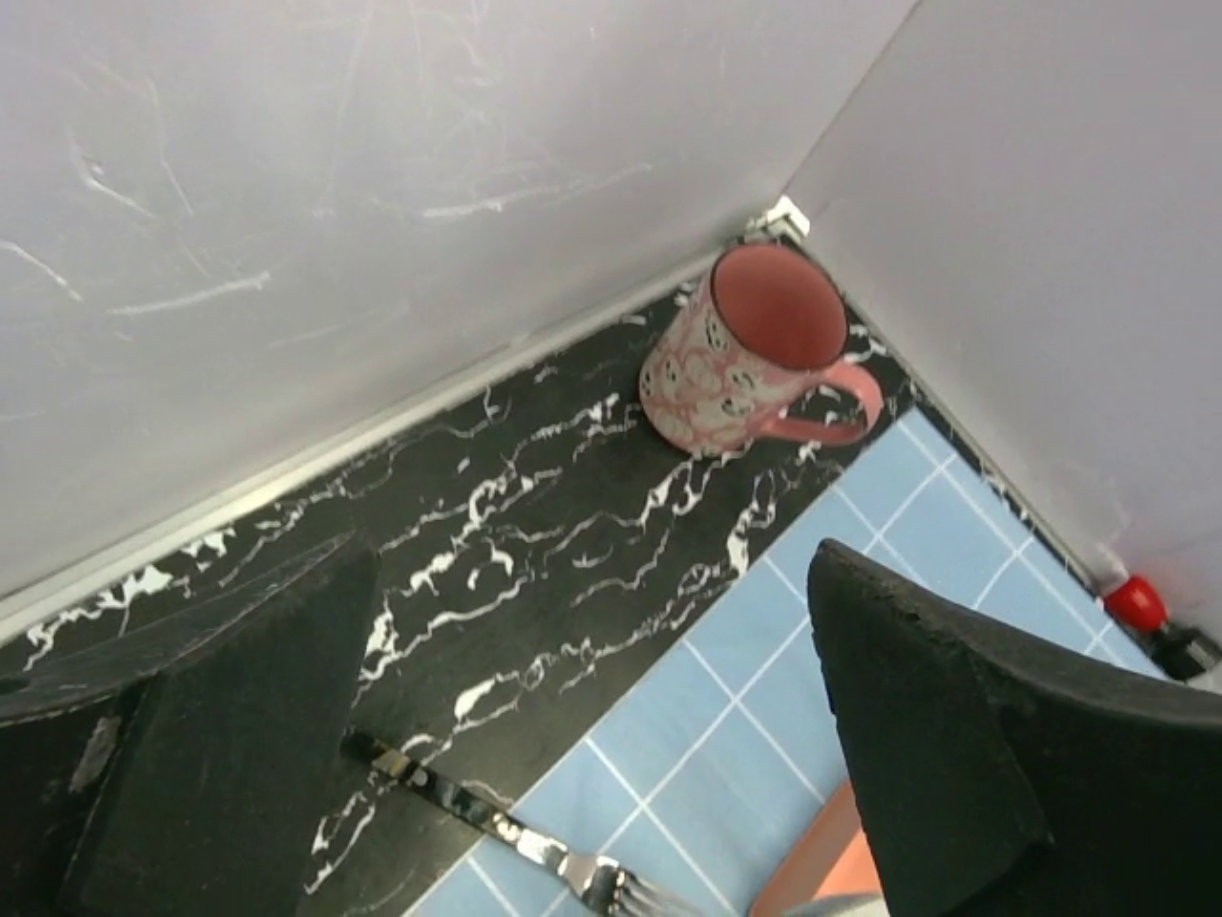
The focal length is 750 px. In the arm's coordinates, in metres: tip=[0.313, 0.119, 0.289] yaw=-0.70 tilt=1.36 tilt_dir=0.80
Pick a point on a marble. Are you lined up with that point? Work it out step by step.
Marble: at (554, 543)
Where the gripper would land if lowered vertically: (421, 732)
Gap right in the image ≈ 0.065 m
Gap up in the image ≈ 0.109 m
Image right, in the arm's axes = (cos(yaw), sin(yaw)) = (cos(-0.70), sin(-0.70)) = (0.765, -0.644)
Image up, in the arm's axes = (-sin(yaw), cos(yaw)) = (0.644, 0.765)
Move = gap right × image right + gap up × image up = 0.065 × (0.765, -0.644) + 0.109 × (0.644, 0.765) = (0.120, 0.042) m
Target = tip + move = (0.313, 0.119) + (0.120, 0.042) = (0.433, 0.161) m
Distance to move = √(0.120² + 0.042²) = 0.127 m
Lined up (within 0.02 m)? 0.127 ≥ 0.02, so no
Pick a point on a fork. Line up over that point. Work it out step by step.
Fork: at (604, 887)
Where the gripper would land if lowered vertically: (421, 732)
Gap right in the image ≈ 0.099 m
Gap up in the image ≈ -0.070 m
Image right, in the arm's axes = (cos(yaw), sin(yaw)) = (cos(-0.70), sin(-0.70)) = (0.765, -0.644)
Image up, in the arm's axes = (-sin(yaw), cos(yaw)) = (0.644, 0.765)
Move = gap right × image right + gap up × image up = 0.099 × (0.765, -0.644) + (-0.070) × (0.644, 0.765) = (0.031, -0.117) m
Target = tip + move = (0.313, 0.119) + (0.031, -0.117) = (0.344, 0.002) m
Distance to move = √(0.031² + (-0.117)²) = 0.121 m
Lined up already (within 0.02 m)? 0.121 ≥ 0.02, so no
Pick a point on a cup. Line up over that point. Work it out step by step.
Cup: at (757, 339)
Where the gripper would land if lowered vertically: (421, 732)
Gap right in the image ≈ 0.155 m
Gap up in the image ≈ 0.212 m
Image right, in the arm's axes = (cos(yaw), sin(yaw)) = (cos(-0.70), sin(-0.70)) = (0.765, -0.644)
Image up, in the arm's axes = (-sin(yaw), cos(yaw)) = (0.644, 0.765)
Move = gap right × image right + gap up × image up = 0.155 × (0.765, -0.644) + 0.212 × (0.644, 0.765) = (0.255, 0.062) m
Target = tip + move = (0.313, 0.119) + (0.255, 0.062) = (0.568, 0.181) m
Distance to move = √(0.255² + 0.062²) = 0.262 m
Lined up already (within 0.02 m)? 0.262 ≥ 0.02, so no
